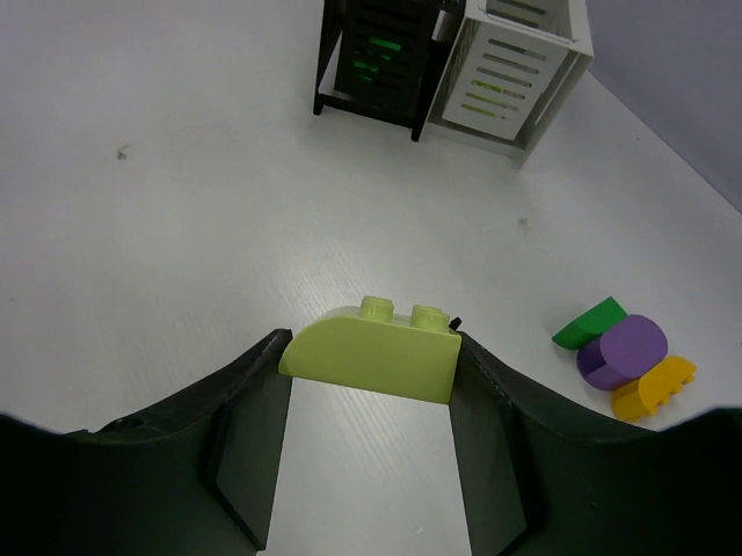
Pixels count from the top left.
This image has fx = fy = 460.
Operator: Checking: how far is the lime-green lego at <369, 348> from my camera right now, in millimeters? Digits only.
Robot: 125
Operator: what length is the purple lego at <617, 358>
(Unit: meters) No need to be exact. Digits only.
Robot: 0.07
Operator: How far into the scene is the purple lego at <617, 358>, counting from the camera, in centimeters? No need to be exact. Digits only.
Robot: 32
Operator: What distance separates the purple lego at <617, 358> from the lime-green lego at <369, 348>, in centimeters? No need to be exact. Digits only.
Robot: 27
